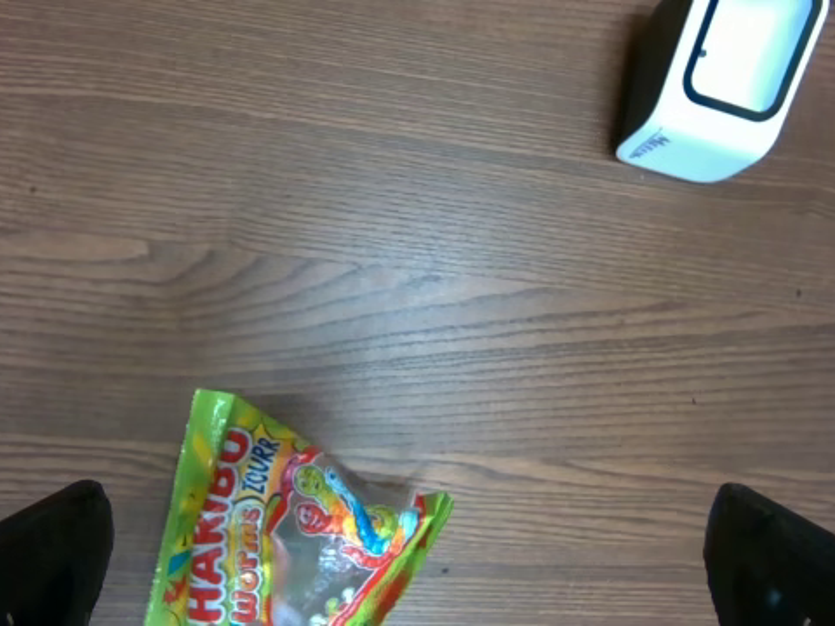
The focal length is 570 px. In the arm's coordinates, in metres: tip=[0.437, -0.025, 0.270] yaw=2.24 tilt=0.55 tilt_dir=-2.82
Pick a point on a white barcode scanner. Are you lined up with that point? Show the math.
White barcode scanner: pixel (724, 49)
Where the gripper would land: (312, 391)
Offset right in the picture: about 0.241 m
Offset up in the picture: about 0.213 m
Picture right, in the arm's axes = (cos(yaw), sin(yaw)) = (cos(2.24), sin(2.24)) = (-0.620, 0.784)
Picture up, in the arm's axes = (-sin(yaw), cos(yaw)) = (-0.784, -0.620)
Move = offset right * picture right + offset up * picture up = 0.241 * (-0.620, 0.784) + 0.213 * (-0.784, -0.620) = (-0.316, 0.057) m
Goal = tip + move = (0.437, -0.025) + (-0.316, 0.057) = (0.121, 0.032) m
Distance to move = sqrt((-0.316)^2 + 0.057^2) = 0.321 m
Lined up (within 0.02 m)? 0.321 >= 0.02, so no
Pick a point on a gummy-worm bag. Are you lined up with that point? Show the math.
Gummy-worm bag: pixel (296, 545)
Where the gripper would land: (312, 391)
Offset right in the picture: about -0.009 m
Offset up in the picture: about -0.084 m
Picture right, in the arm's axes = (cos(yaw), sin(yaw)) = (cos(2.24), sin(2.24)) = (-0.620, 0.784)
Picture up, in the arm's axes = (-sin(yaw), cos(yaw)) = (-0.784, -0.620)
Move = offset right * picture right + offset up * picture up = -0.009 * (-0.620, 0.784) + (-0.084) * (-0.784, -0.620) = (0.071, 0.045) m
Goal = tip + move = (0.437, -0.025) + (0.071, 0.045) = (0.508, 0.020) m
Distance to move = sqrt(0.071^2 + 0.045^2) = 0.084 m
Lined up (within 0.02 m)? 0.084 >= 0.02, so no
